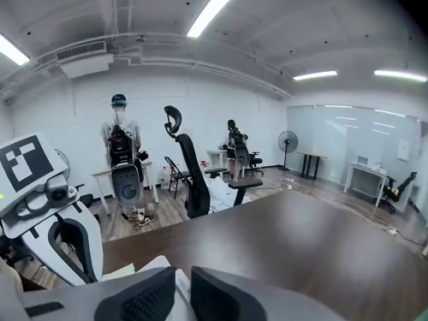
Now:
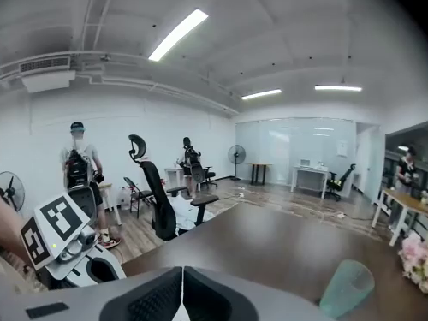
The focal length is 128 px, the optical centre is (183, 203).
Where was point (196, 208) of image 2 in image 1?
[234, 192]
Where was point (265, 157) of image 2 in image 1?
[319, 147]
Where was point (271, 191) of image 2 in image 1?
[323, 187]
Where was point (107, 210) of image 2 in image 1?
[147, 188]
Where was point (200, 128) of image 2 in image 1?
[248, 110]
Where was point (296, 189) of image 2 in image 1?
[350, 190]
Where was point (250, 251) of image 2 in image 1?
[294, 252]
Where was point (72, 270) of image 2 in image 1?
[34, 224]
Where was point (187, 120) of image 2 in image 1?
[233, 101]
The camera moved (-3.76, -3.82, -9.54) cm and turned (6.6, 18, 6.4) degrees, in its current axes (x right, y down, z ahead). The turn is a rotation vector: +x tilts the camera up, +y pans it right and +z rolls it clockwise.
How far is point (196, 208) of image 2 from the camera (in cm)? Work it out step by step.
Match in image 1: (234, 192)
Lens distortion: small
With the camera's turn undone = (234, 192) rotated by (-6.6, -18, -6.4) degrees = (191, 204)
Disparity in x = 191 - 196 = -5 px, too small to triangulate
Estimated depth ~ 135.5 cm
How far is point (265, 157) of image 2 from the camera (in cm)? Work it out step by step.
Match in image 1: (319, 147)
Lens distortion: too large to triangulate
Estimated depth ~ 412.2 cm
